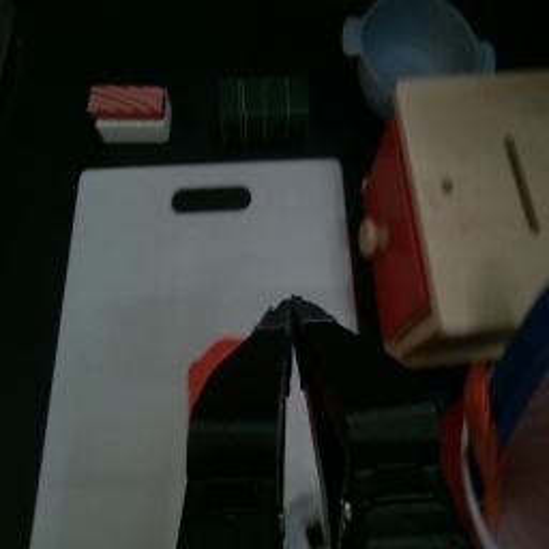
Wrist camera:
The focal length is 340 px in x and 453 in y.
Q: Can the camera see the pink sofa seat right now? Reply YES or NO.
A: NO
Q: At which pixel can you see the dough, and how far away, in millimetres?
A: No dough visible
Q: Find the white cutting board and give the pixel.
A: x=151, y=258
